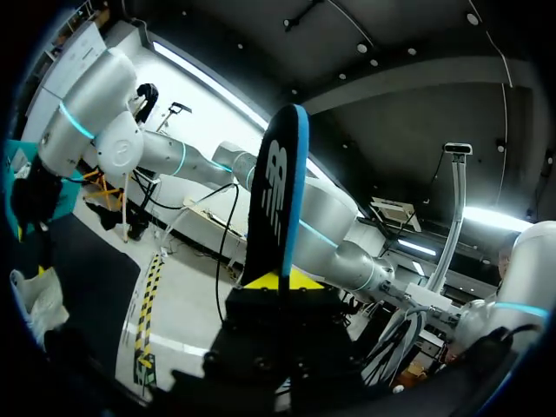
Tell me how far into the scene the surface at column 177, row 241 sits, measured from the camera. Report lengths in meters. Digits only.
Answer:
2.782
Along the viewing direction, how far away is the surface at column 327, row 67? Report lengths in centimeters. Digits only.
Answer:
183.3
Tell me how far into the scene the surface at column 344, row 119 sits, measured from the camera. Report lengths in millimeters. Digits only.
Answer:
2629
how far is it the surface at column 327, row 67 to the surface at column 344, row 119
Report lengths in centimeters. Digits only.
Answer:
98.4
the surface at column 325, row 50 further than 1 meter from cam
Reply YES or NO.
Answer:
YES
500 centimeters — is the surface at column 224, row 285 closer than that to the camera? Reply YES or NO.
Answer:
YES
